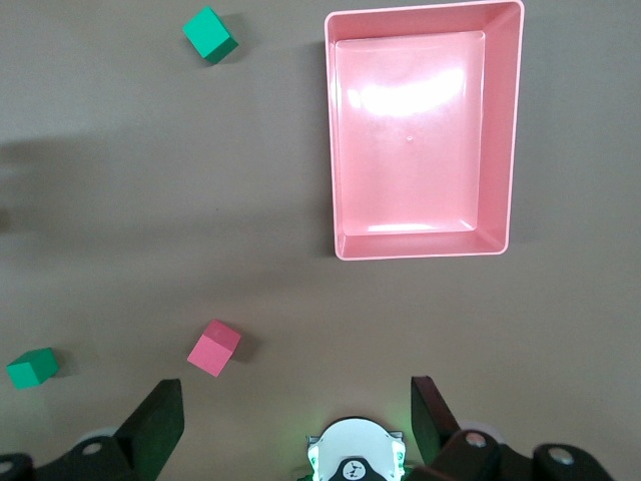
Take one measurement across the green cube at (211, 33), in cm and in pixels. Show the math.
True span ≈ 4.9 cm
Edge pixels: (195, 46), (223, 25)
Span in pixels = √((223 - 195)² + (46 - 25)²) = 35 px
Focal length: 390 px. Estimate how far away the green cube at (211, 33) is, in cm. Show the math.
Distance = focal length × true span / span in pixels = 390 × 4.9 / 35 = 54.6 cm
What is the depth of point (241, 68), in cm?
58.6
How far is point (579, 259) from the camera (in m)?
0.635
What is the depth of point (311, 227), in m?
0.647
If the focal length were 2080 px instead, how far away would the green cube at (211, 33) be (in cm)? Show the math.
Distance = focal length × true span / span in pixels = 2080 × 4.9 / 35 = 291.2 cm
